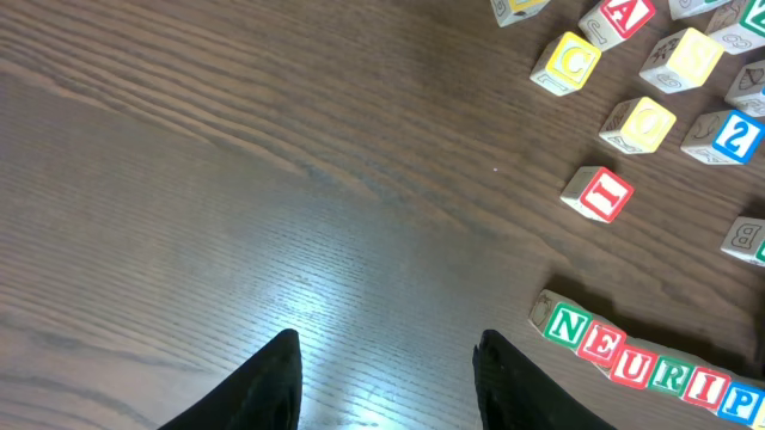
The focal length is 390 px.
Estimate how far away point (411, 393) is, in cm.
32.6
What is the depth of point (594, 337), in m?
0.289
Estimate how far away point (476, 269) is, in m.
0.313
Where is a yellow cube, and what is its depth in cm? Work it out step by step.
Position in the image: (638, 124)
Edges: (613, 110), (661, 142)
Apparent span = sqrt((661 - 613)^2 + (142 - 110)^2) = 58 px
Physical span ≈ 4.0 cm
Depth = focal length * physical span / apparent span = 390 * 4.0 / 58 = 26.9 cm
